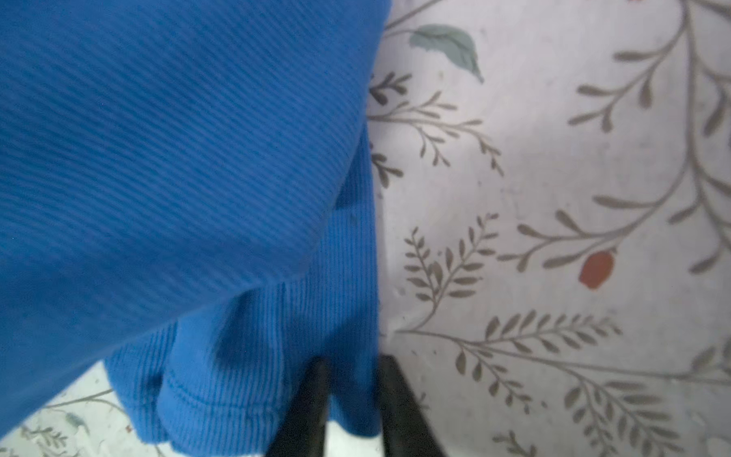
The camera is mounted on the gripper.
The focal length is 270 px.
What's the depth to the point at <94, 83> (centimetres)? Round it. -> 5 cm
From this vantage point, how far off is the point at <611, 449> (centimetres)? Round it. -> 9 cm
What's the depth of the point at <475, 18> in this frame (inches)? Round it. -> 3 in
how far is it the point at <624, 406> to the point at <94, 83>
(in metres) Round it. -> 0.15 m
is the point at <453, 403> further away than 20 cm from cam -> No
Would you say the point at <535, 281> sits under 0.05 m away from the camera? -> No
